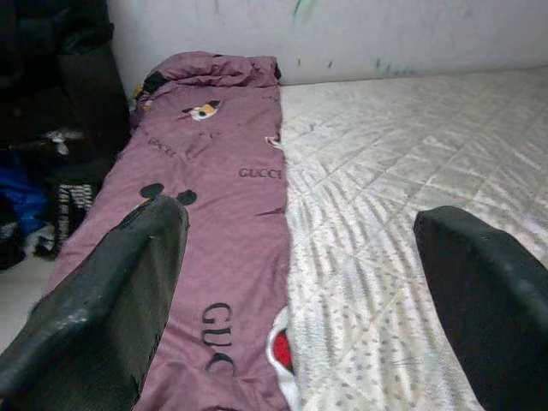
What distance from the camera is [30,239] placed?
1.292 meters

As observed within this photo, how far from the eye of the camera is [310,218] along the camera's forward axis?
0.703 m

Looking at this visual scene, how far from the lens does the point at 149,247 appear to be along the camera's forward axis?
7.1cm

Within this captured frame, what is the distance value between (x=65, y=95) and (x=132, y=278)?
112.9 centimetres

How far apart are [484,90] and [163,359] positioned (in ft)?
4.279

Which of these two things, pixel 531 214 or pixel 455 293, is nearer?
pixel 455 293

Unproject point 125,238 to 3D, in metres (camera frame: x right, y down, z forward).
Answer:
(-0.031, 0.007, 0.072)

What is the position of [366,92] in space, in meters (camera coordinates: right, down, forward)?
(0.326, -0.391, 1.251)

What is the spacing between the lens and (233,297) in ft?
1.751

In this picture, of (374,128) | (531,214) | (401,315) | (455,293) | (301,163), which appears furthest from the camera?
(374,128)

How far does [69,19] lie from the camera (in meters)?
0.888

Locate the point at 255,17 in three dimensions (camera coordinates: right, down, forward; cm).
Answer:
(-6.9, -65.5, 123.6)

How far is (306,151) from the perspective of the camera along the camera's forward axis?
3.024 feet

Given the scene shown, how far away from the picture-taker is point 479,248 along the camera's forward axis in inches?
2.88

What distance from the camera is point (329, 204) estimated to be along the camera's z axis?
735 mm

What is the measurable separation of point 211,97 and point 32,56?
50.0cm

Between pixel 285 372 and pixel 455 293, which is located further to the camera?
pixel 285 372

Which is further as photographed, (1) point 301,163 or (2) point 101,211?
(1) point 301,163

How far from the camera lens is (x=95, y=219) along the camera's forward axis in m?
0.726

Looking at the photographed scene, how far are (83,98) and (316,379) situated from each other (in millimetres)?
1028

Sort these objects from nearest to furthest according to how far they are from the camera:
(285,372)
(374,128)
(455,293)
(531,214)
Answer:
(455,293), (285,372), (531,214), (374,128)

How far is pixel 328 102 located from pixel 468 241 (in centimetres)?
117.9

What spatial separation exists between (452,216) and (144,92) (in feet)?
4.434
